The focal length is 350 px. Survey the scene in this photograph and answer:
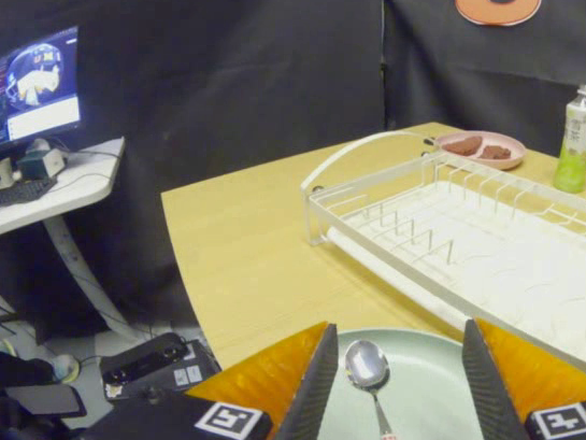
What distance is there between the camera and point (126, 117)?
79.9cm

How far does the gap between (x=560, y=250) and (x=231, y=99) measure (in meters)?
0.84

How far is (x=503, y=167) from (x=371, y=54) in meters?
0.61

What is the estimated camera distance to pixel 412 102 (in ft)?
3.12

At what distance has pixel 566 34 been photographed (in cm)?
48.1

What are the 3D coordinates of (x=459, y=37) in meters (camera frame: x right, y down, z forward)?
(0.410, -0.567, 0.725)

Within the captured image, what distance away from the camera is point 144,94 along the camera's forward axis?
78.6 centimetres

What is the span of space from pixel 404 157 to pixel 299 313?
47.4cm

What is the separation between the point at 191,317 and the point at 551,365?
4.037ft

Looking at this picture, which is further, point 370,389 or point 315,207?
point 315,207

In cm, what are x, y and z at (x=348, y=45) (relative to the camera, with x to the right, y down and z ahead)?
(12.9, -57.8, 88.3)

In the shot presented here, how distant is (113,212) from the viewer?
35.66 inches

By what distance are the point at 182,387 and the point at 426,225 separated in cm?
67.8

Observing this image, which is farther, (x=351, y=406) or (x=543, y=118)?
(x=543, y=118)

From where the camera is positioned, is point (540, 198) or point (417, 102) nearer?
point (540, 198)

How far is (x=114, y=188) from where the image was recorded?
2.875 feet

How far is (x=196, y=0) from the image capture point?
0.69 metres

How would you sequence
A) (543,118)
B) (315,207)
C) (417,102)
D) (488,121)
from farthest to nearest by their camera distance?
(417,102) → (488,121) → (543,118) → (315,207)

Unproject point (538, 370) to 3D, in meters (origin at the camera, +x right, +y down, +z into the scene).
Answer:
(0.073, 0.060, 0.081)

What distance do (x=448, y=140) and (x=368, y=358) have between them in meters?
0.63

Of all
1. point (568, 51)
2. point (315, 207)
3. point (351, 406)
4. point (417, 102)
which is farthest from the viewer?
point (417, 102)

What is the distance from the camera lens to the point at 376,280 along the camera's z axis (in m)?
0.37

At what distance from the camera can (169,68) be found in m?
0.77
